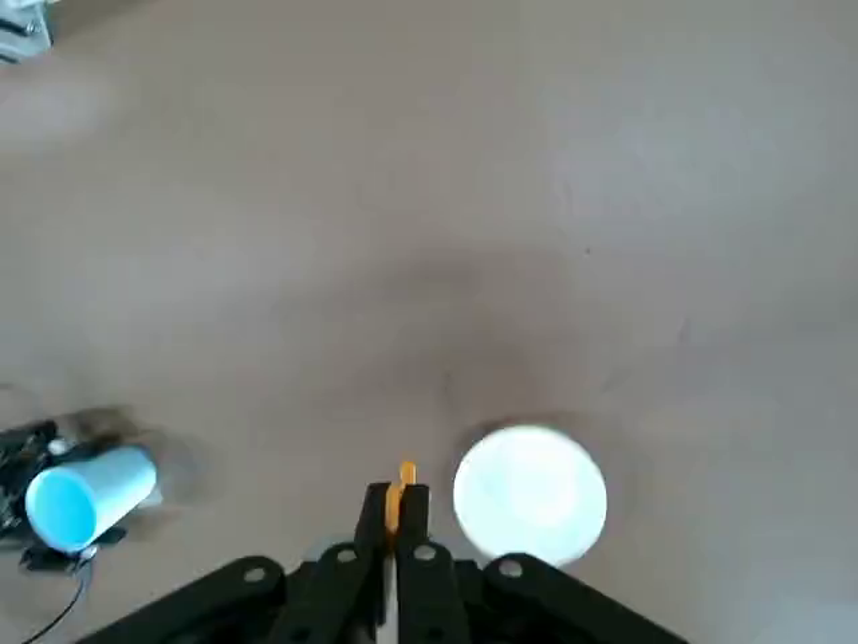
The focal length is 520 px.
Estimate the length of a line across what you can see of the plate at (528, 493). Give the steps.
Real size ≈ 12.0 cm
Opposite edges: (453, 483), (608, 503)
Size in pixels = √((608 − 453)² + (503 − 483)²) = 156 px
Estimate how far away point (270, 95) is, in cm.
43.6
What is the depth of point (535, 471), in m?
0.440
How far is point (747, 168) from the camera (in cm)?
37.7
